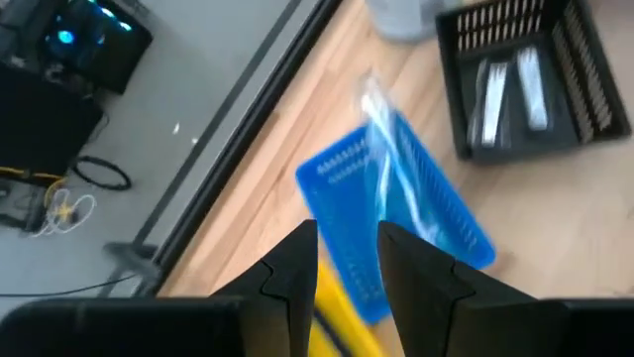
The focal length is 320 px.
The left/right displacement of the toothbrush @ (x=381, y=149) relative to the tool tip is 0.042 meters right.
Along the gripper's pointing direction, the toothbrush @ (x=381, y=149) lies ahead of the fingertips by 0.171 meters.
